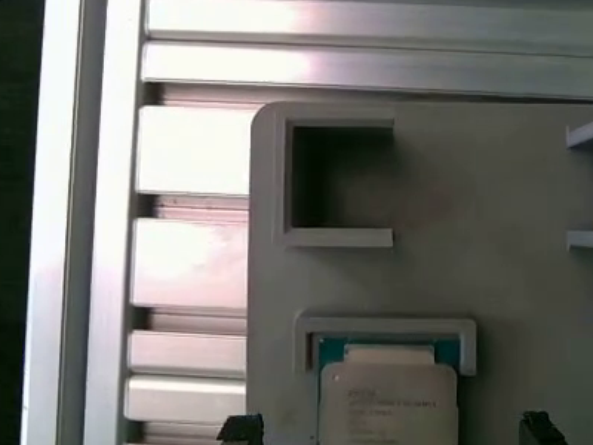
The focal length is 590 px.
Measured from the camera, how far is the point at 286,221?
0.531ft

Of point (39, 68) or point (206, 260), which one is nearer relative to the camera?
point (206, 260)

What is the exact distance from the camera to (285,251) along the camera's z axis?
201mm

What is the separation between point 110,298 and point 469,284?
0.126m

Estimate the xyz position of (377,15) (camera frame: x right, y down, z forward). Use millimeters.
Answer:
(29, -74, 205)

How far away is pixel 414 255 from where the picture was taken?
0.196m

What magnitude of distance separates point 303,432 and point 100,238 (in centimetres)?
9.8

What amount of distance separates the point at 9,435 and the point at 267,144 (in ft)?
3.682

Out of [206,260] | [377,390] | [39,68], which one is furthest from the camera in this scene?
[39,68]

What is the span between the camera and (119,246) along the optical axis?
0.709ft

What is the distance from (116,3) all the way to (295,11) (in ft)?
0.212

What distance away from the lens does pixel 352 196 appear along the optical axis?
19.8cm

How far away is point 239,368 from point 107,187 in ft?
0.261

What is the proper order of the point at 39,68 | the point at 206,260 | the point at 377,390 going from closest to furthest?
the point at 377,390 < the point at 206,260 < the point at 39,68

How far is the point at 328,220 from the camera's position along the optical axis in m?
0.199

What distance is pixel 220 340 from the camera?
21.2 cm

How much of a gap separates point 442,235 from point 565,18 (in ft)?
0.292

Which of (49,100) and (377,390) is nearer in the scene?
(377,390)

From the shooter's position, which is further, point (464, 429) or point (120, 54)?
point (120, 54)

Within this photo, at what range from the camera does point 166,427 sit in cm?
21.7

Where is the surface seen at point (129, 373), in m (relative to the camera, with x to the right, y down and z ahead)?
(-0.059, 0.053, 0.217)

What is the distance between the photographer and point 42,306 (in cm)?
21.9

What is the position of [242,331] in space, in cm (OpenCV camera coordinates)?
(-1.9, 3.8, 21.3)
